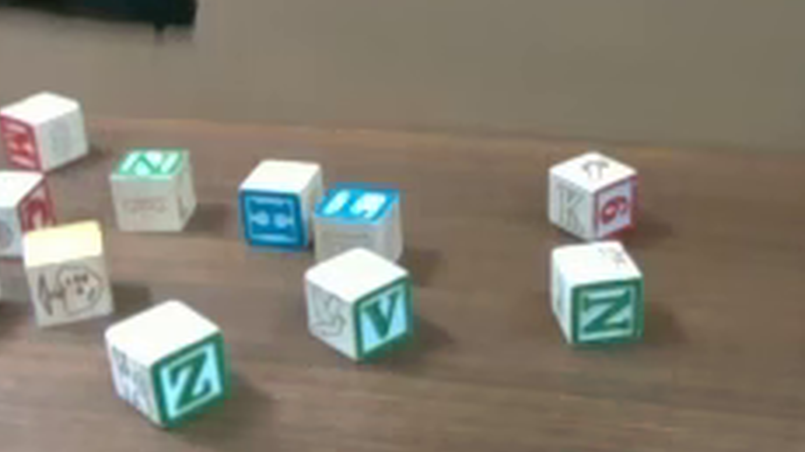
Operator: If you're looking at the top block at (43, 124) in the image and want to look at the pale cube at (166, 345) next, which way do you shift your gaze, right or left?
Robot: right
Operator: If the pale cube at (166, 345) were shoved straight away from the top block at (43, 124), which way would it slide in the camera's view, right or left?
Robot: right
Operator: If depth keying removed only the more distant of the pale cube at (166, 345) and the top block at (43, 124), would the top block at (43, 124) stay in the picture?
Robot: no
